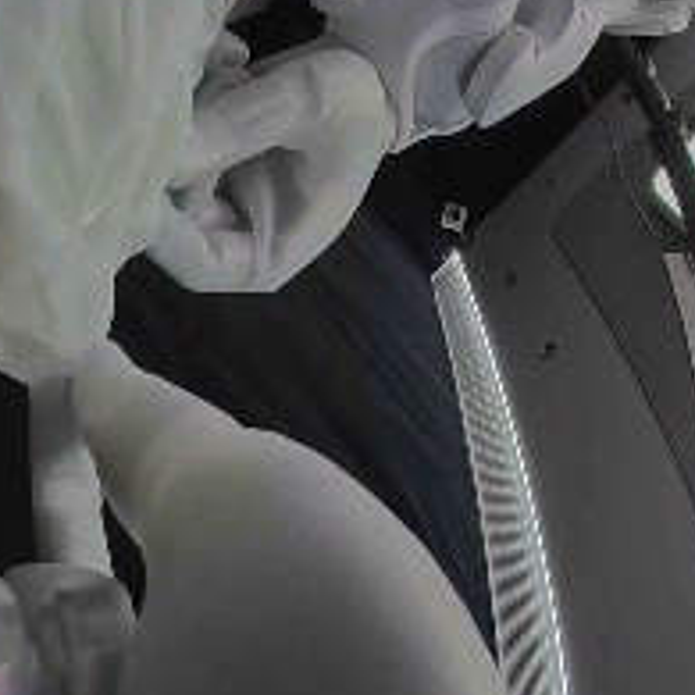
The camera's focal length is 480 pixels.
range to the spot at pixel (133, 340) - 81 cm
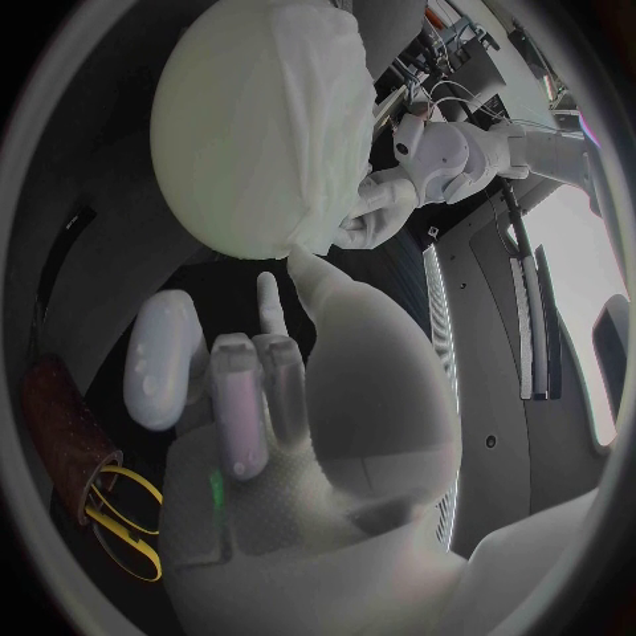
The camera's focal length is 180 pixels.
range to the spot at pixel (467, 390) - 107 cm
